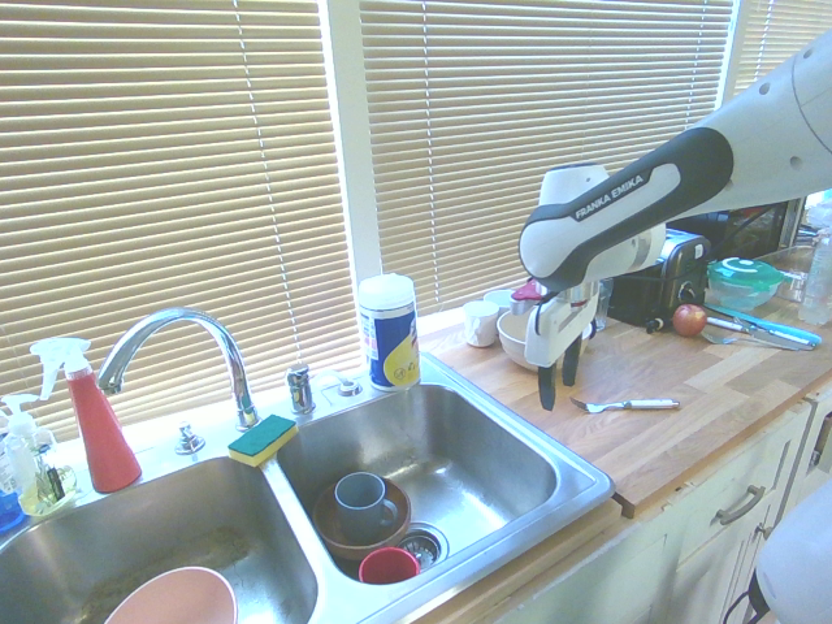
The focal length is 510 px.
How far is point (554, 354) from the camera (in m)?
0.70
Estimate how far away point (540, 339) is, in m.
0.68
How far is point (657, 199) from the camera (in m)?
0.45
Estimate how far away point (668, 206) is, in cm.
44.6
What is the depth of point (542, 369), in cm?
73.6
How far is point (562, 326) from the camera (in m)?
0.71
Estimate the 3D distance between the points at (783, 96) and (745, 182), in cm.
6.5
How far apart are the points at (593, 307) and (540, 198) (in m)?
0.22
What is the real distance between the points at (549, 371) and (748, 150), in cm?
39.6
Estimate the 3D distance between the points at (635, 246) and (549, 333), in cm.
15.6
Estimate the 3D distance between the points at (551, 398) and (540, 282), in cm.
23.7
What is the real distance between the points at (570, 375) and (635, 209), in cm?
40.9
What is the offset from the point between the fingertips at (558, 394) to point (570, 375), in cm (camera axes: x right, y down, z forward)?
2.5, -2.8, 2.2
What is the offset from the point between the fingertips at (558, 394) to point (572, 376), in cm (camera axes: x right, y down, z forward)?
2.9, -2.6, 2.0
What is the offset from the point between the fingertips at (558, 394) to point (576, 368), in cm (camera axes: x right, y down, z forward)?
3.3, -3.9, 1.5
